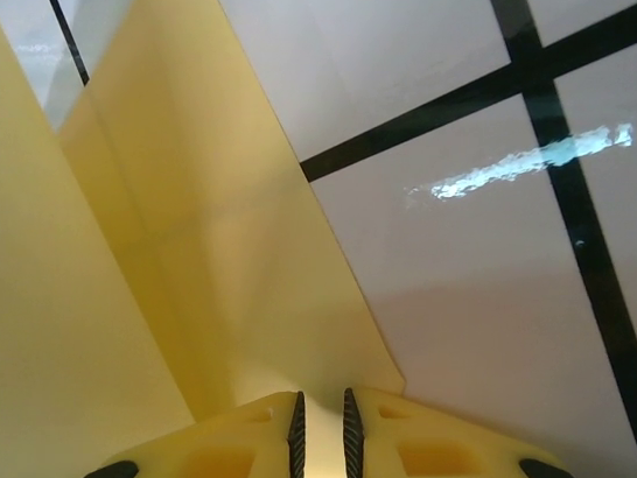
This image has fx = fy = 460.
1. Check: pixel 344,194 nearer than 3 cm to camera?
No
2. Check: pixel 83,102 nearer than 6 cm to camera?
No
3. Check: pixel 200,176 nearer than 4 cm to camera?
No
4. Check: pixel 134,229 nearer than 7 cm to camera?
No
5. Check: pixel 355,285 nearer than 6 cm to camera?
No
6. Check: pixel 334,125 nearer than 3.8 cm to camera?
No
